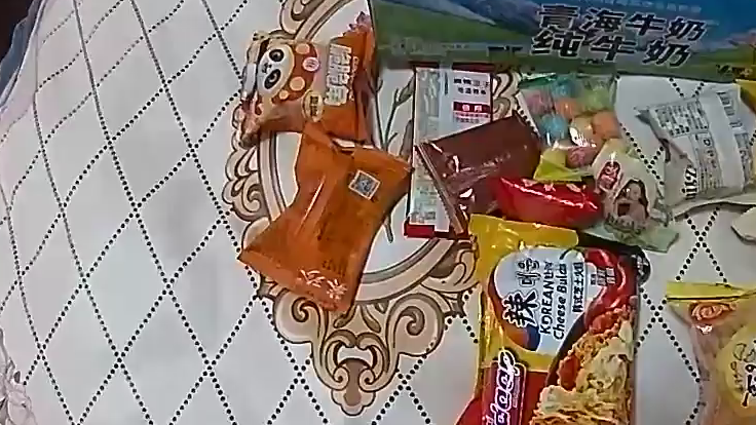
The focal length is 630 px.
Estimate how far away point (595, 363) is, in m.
0.384
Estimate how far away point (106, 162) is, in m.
0.414
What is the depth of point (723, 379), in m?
0.371
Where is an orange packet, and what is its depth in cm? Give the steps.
Position in the image: (317, 243)
Opposite edges: (290, 289), (362, 146)
Size in pixels = √((362 − 290)² + (289 − 146)²) = 160 px
Actual size ≈ 10.9 cm
Distance = focal length × actual size ÷ size in pixels = 630 × 10.9 ÷ 160 = 42.9 cm
